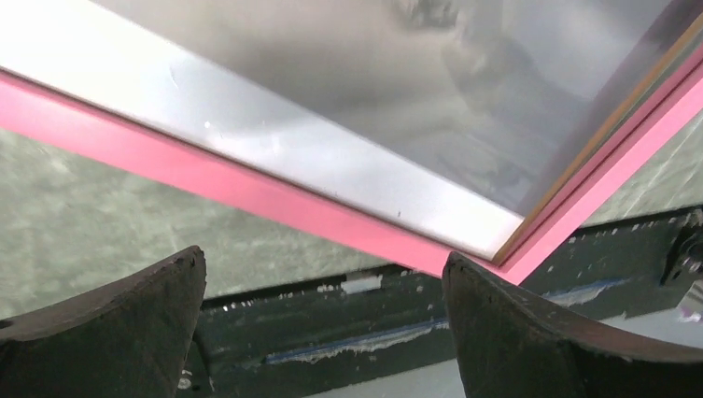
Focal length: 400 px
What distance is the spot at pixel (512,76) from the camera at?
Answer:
~23.3 centimeters
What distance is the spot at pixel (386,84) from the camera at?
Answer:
~21.4 centimeters
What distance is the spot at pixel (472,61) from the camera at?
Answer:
~22.1 centimeters
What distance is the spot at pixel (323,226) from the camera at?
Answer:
~22.5 centimeters
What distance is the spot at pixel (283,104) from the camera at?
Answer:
~20.4 centimeters
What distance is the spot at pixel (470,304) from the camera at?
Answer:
~11.9 centimeters
